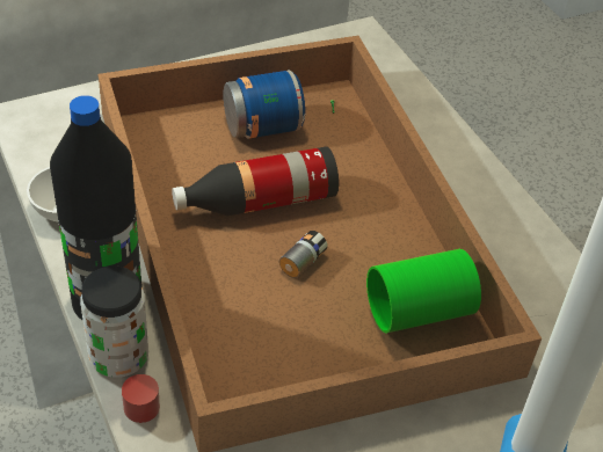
Depth reading at the spot at pixel (367, 399)?
Answer:
roughly 1.13 m
What depth would a depth sensor at the camera report for the jar at pixel (264, 104)?
Answer:
roughly 1.41 m
Looking at this photo, what's the depth of the spot at pixel (292, 275)?
Answer:
roughly 1.28 m
Pick the farther one: the spot at pixel (271, 431) or the spot at pixel (269, 180).
Answer:
the spot at pixel (269, 180)
